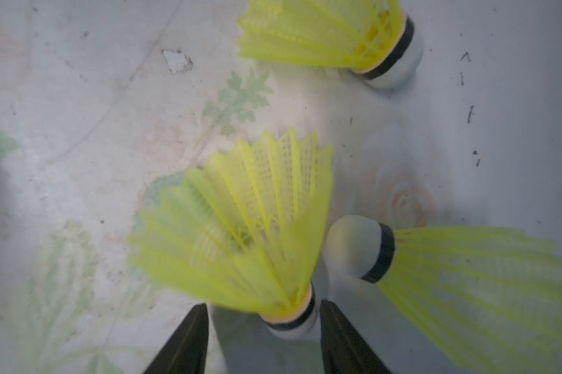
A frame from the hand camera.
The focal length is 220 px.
### Ignoring left-right and up-down, how far ahead of the fingers along the approach axis is the shuttlecock at (x=352, y=29)?
A. 4.4 centimeters
B. 2.4 centimeters
C. 8.1 centimeters
A

### Up or down relative to the camera picture to get the arm pointing at the shuttlecock at (x=352, y=29)?
A. down
B. up
B

### L/R offset to the shuttlecock at (x=352, y=29) from the tips?
A. 3.8 centimeters right
B. 3.8 centimeters left
A

